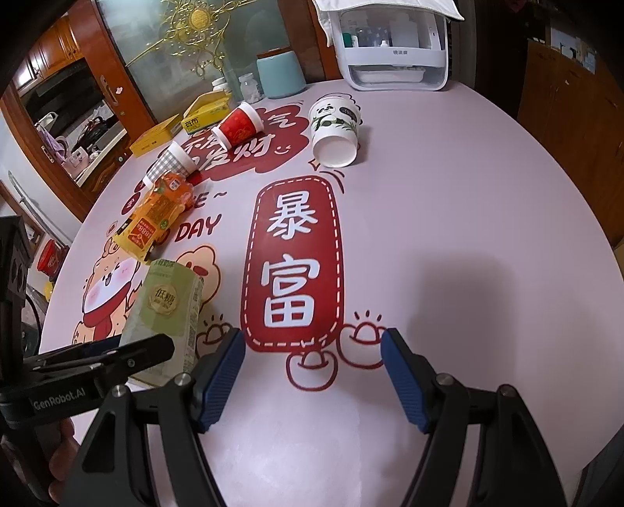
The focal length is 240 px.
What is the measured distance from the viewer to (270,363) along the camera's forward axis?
0.577 ft

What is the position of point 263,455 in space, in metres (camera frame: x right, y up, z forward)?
(-0.037, -0.142, 0.137)

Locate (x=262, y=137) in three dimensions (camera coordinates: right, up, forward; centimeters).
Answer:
(-9.0, 23.4, 37.2)

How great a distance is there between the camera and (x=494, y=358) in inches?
5.46

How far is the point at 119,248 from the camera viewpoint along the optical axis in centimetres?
30.8

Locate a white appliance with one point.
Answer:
(394, 51)

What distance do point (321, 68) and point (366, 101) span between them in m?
0.276

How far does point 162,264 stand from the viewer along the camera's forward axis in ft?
0.557

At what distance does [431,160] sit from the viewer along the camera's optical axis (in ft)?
0.857

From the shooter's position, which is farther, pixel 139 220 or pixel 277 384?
pixel 139 220

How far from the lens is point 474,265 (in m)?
0.181

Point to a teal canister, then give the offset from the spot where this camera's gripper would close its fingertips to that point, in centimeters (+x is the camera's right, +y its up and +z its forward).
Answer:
(281,74), offset (-7.7, 49.8, 29.6)

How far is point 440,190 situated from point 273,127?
0.318 meters

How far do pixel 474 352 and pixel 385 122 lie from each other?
1.167 ft

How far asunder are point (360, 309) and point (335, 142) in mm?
188

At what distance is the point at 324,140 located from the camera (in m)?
0.245

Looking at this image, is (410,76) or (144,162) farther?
(144,162)

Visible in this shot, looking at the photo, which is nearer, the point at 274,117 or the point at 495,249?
the point at 495,249

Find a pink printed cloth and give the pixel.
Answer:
(468,218)

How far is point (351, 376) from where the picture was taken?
0.160 m
